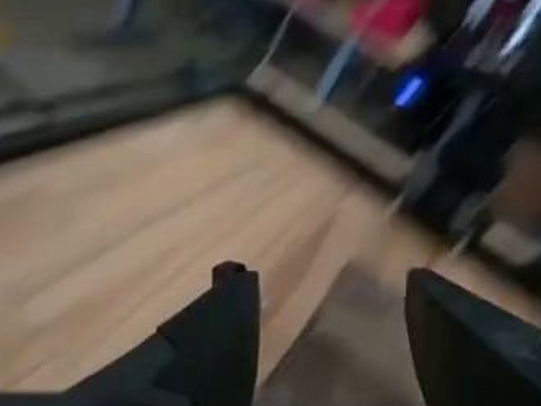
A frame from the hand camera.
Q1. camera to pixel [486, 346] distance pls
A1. Roughly 7.1 cm from the viewpoint.

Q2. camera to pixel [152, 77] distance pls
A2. Roughly 302.8 cm from the viewpoint.

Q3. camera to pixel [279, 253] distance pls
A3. Roughly 57.3 cm from the viewpoint.

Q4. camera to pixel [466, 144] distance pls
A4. Roughly 70.9 cm from the viewpoint.

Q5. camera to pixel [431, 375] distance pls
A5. Roughly 9.0 cm from the viewpoint.

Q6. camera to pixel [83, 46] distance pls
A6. Roughly 293.3 cm from the viewpoint.

